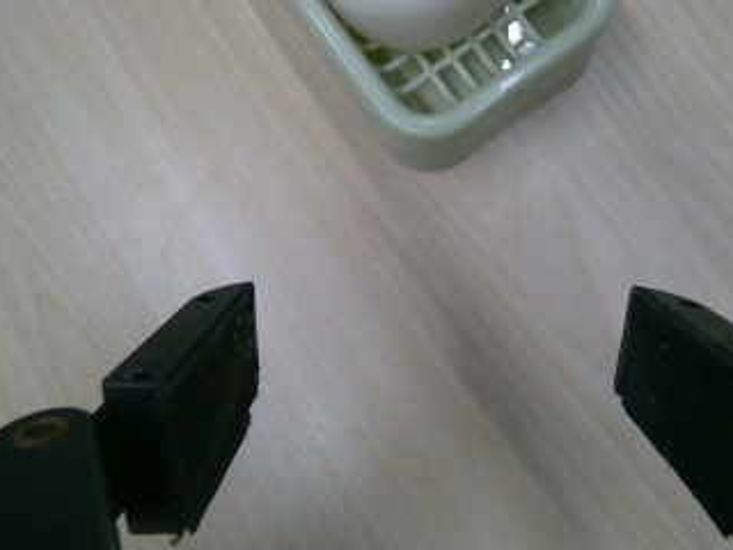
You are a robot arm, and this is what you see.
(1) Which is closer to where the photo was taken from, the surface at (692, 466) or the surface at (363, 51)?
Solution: the surface at (692, 466)
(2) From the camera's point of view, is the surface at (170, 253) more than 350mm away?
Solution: no
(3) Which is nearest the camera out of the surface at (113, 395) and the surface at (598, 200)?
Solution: the surface at (113, 395)
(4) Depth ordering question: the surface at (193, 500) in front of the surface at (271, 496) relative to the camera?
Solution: yes
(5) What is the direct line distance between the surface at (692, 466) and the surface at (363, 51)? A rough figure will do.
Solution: 154mm
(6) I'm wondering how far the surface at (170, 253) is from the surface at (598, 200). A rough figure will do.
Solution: 160mm
